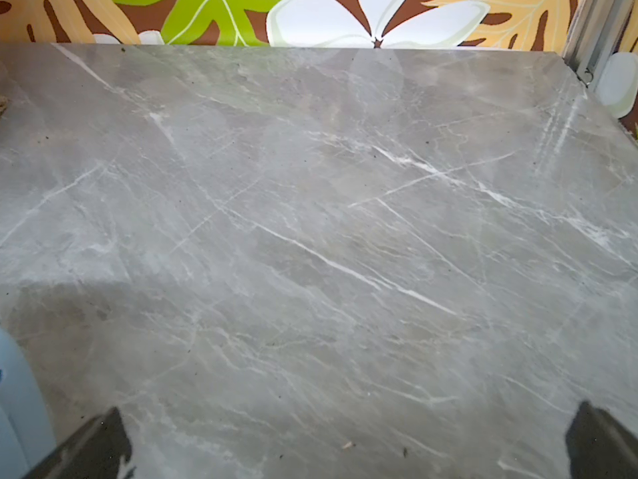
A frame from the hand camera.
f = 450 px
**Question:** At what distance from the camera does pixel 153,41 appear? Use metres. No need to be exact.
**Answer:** 0.46

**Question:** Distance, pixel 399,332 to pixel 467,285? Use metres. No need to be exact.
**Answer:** 0.05

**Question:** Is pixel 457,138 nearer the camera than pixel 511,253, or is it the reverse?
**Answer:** pixel 511,253

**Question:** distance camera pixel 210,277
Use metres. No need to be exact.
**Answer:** 0.25

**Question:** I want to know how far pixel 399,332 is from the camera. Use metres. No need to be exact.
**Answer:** 0.23

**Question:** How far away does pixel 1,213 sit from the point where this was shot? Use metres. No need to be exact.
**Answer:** 0.28

